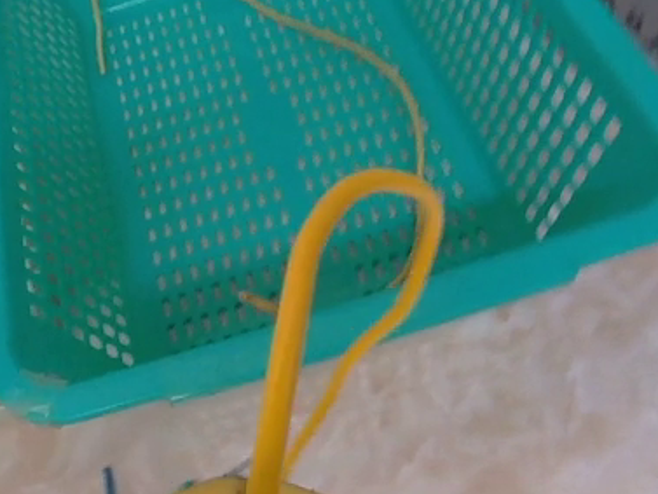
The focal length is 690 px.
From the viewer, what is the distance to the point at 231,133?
1.297ft

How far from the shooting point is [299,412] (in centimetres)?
31.8

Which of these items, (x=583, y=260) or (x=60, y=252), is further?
(x=60, y=252)

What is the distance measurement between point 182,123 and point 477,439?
23.7 centimetres

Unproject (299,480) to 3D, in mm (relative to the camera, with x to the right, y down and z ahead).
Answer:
(-14, 103, 303)

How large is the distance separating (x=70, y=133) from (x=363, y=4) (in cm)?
20.1

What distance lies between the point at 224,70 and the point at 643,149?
24.9 centimetres

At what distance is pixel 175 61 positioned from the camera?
1.401 ft

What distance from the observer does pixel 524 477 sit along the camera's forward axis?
0.980 feet

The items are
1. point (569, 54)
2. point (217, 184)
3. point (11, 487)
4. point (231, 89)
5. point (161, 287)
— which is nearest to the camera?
point (569, 54)

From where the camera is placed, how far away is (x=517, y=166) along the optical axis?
1.123 feet

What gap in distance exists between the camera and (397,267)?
0.35m

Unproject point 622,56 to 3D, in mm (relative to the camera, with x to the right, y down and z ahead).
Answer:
(107, -70, 268)

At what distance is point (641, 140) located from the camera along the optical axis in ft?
0.85

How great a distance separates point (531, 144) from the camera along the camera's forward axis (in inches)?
12.91

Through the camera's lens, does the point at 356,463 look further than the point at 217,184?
No

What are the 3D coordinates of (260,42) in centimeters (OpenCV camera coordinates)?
(-4.3, -12.8, 42.8)

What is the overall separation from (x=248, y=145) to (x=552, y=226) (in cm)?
16.8

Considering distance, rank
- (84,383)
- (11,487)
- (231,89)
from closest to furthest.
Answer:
1. (84,383)
2. (11,487)
3. (231,89)

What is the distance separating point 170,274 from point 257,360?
0.15 m

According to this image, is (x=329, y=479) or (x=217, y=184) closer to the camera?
(x=329, y=479)

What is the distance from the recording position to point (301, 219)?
1.196 feet

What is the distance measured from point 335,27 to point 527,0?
0.490ft
